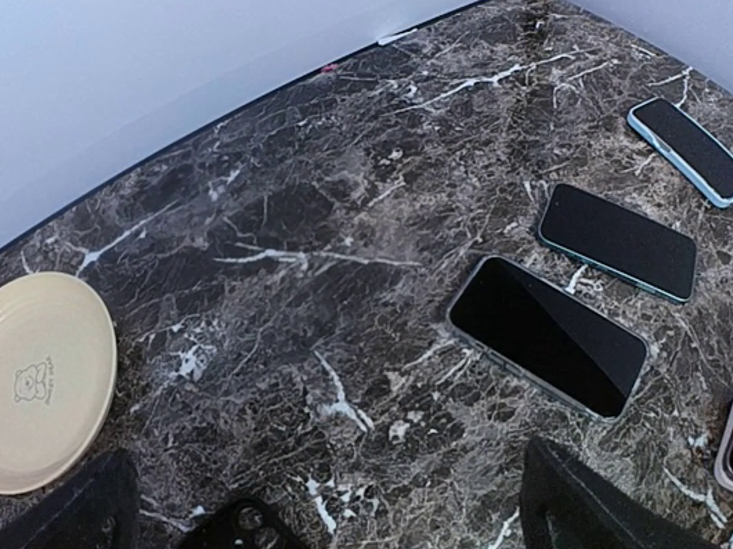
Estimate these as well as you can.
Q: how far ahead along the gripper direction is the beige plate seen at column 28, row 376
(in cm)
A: Around 19.5 cm to go.
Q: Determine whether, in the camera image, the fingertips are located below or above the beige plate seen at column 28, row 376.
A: In the camera image, the fingertips are below the beige plate seen at column 28, row 376.
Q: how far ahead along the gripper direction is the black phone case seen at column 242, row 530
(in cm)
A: Around 9.5 cm to go.
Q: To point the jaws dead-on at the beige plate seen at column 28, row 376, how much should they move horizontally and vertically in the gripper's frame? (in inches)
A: To line the gripper up with the beige plate seen at column 28, row 376 in its own frame, it should move 9.9 in left and 6.6 in down.
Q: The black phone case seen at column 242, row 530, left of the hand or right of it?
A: Looks like left.
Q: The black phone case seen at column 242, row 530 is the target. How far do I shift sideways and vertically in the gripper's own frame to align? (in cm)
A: The sideways and vertical offset from the gripper's axis to the black phone case seen at column 242, row 530 is 5.2 cm left and 19.4 cm down.
